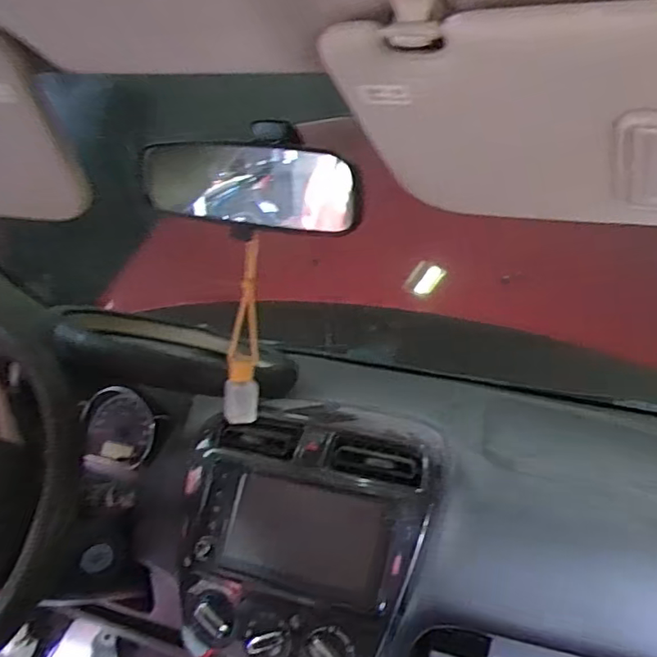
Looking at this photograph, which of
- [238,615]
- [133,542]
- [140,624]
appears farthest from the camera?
[140,624]

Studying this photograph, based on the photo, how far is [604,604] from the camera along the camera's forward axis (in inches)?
24.33

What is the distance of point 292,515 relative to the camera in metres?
0.61

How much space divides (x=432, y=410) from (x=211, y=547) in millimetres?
335

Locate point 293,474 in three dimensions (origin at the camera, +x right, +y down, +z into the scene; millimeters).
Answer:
(-38, 160, 628)

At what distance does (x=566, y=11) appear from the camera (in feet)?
0.87

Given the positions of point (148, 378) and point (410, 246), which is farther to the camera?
point (410, 246)

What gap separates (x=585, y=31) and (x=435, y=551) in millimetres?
482

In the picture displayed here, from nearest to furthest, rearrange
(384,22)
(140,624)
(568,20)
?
1. (568,20)
2. (384,22)
3. (140,624)

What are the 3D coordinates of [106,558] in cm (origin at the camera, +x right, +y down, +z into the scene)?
(-26.9, 27.8, 69.7)

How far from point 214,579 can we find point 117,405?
0.41 meters

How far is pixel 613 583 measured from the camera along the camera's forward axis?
0.62 metres

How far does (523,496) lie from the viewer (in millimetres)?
618

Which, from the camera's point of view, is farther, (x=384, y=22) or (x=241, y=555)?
(x=241, y=555)

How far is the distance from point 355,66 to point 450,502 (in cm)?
44.4

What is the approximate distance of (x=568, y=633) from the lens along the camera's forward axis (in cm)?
62.5

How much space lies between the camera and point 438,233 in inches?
56.39

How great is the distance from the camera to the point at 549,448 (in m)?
0.73

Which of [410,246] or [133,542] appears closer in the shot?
[133,542]

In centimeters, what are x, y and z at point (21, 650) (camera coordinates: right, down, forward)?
(-59.2, 62.2, 111.1)

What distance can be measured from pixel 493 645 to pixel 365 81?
0.60 meters

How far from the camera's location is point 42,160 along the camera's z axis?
1.941ft

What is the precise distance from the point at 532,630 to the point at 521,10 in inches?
24.05
